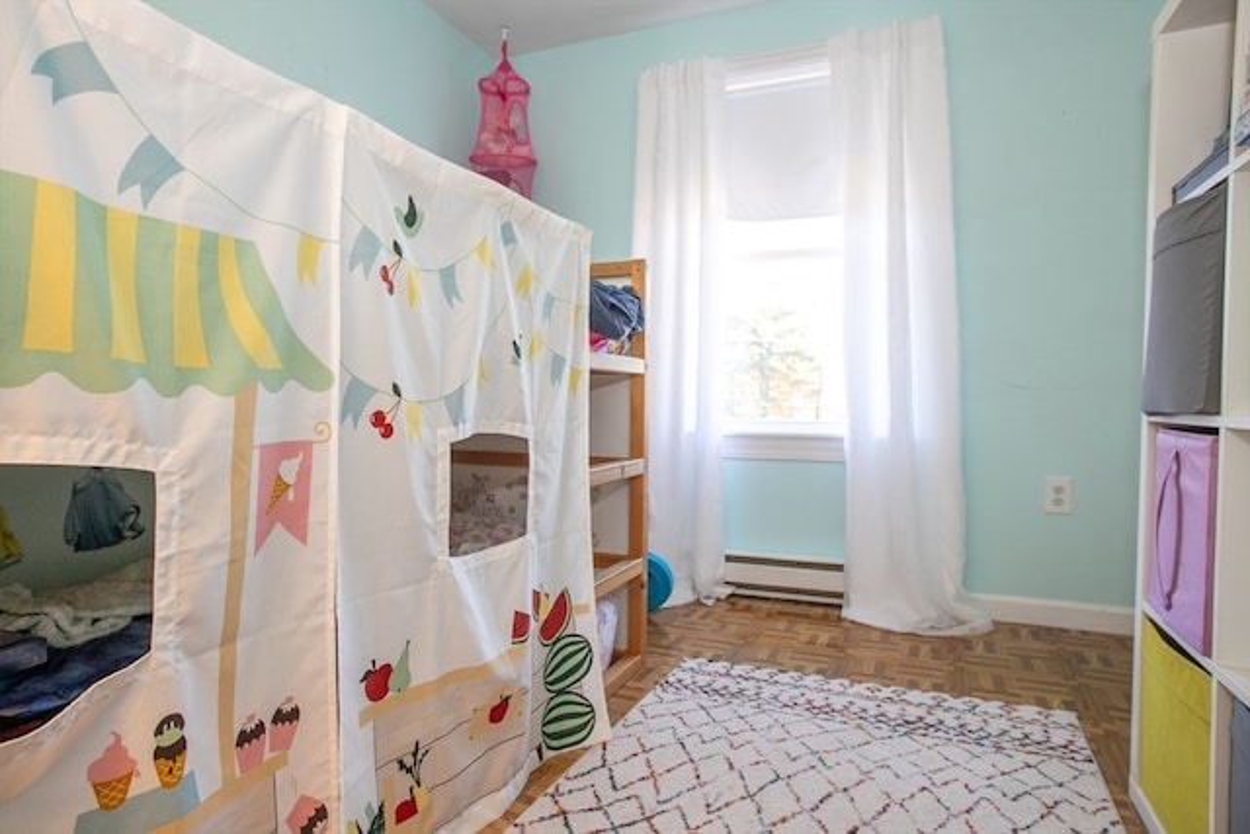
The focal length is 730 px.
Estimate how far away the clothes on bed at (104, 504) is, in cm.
126.8
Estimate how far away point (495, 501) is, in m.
1.994
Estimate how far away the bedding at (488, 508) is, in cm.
197.6
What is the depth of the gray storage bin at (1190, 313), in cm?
117.4
